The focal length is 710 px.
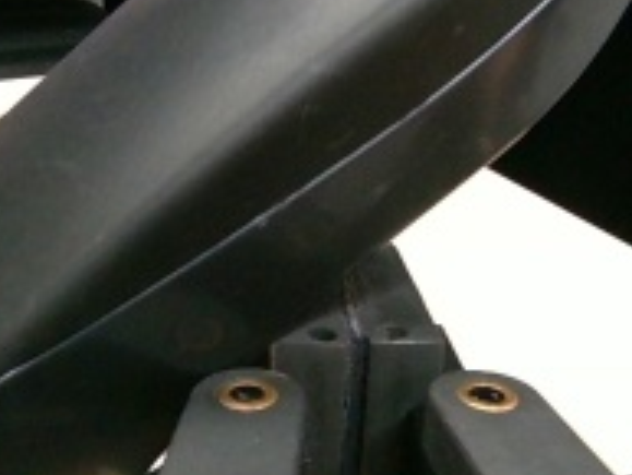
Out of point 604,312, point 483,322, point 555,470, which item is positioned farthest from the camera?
point 604,312

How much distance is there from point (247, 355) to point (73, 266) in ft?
0.077

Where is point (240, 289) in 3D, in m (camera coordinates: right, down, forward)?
(-0.009, 0.006, 0.081)

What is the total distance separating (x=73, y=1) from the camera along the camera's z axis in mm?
1423

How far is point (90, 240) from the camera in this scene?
2.98 inches

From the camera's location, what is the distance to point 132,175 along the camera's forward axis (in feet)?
0.255

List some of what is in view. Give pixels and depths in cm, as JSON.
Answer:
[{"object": "lid", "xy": [240, 126], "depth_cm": 7.6}]

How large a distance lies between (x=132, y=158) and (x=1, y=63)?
3.806 ft

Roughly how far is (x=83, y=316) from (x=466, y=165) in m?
0.047

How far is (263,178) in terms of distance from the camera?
3.05 inches

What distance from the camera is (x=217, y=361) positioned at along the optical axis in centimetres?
8.4

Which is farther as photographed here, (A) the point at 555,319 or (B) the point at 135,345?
(A) the point at 555,319

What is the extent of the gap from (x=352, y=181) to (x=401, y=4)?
0.063 feet

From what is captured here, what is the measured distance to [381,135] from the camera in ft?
0.264

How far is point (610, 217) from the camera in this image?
1.118 metres

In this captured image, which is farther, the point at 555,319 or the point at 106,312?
the point at 555,319

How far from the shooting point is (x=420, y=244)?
1.243 feet

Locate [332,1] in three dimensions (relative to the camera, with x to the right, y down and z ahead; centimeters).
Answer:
(0.2, -2.5, 7.9)
